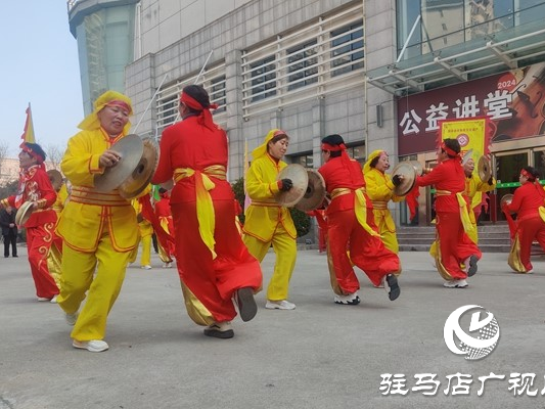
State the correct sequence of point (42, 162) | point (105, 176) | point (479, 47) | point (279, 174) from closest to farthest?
point (105, 176) → point (279, 174) → point (42, 162) → point (479, 47)

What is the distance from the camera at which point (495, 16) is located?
46.2 feet

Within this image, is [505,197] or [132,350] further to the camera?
[505,197]

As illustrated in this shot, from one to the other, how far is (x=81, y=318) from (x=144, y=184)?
3.43ft

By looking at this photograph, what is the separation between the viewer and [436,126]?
15.4 metres

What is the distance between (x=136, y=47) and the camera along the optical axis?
28676 millimetres

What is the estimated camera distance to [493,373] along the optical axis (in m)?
3.10

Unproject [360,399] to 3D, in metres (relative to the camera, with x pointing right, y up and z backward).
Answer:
(0.43, -0.95, -2.73)

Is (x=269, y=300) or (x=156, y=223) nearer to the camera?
(x=156, y=223)

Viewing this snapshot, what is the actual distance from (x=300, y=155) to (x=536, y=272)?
11563mm

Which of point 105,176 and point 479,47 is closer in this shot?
point 105,176

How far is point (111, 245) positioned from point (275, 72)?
53.4ft

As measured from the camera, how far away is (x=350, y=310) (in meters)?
5.51

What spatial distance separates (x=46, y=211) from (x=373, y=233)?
3.94 metres

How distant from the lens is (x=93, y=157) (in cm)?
381

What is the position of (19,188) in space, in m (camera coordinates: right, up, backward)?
(-3.13, 0.20, -6.91)

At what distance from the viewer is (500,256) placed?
12.0 meters

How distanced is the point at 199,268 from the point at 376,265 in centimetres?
218

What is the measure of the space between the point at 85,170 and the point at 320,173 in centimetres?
285

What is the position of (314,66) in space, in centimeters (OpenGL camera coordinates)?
(137, 449, -1822)

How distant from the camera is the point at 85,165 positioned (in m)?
3.83

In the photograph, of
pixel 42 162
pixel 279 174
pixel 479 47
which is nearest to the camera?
pixel 279 174

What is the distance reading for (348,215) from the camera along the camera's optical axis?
228 inches
